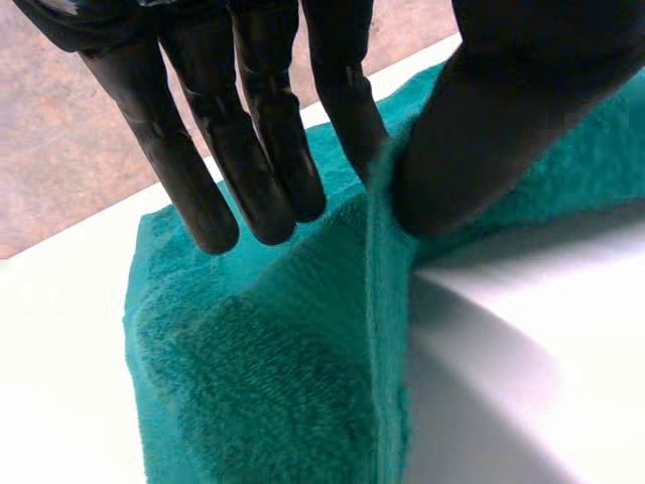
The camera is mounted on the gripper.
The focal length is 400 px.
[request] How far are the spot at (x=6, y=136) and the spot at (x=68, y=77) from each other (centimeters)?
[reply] 11.8cm.
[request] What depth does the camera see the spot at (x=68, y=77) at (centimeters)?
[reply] 54.9cm.
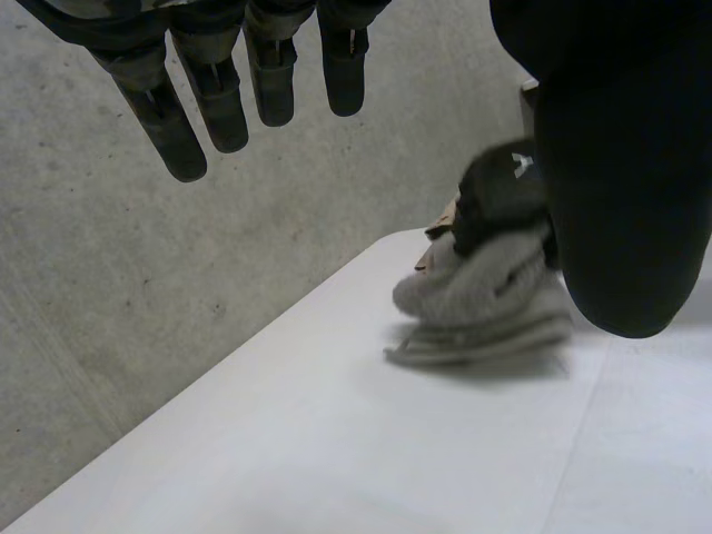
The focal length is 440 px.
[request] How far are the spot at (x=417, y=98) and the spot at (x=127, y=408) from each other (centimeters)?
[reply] 95.9cm.
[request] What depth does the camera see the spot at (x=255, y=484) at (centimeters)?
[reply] 39.0cm.
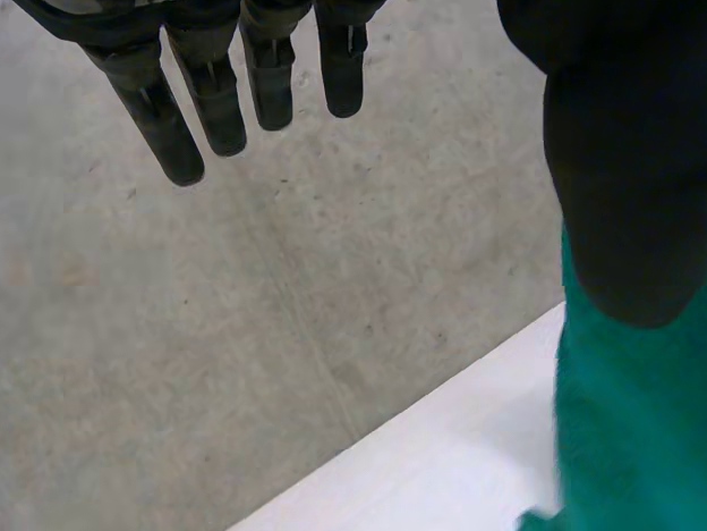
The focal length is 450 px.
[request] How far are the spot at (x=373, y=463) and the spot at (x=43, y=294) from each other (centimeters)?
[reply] 49.5cm.
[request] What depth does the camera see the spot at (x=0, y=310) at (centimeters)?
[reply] 55.7cm.
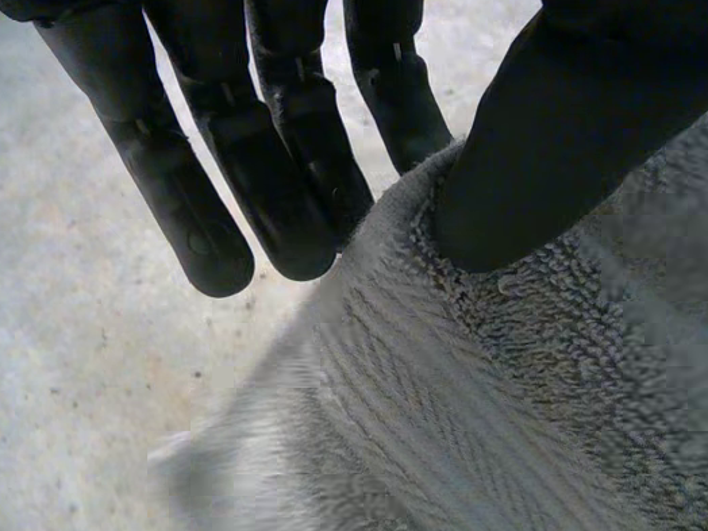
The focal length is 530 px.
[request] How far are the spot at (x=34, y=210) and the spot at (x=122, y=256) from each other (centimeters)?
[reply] 18.6cm.
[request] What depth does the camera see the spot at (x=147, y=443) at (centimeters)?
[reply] 59.9cm.
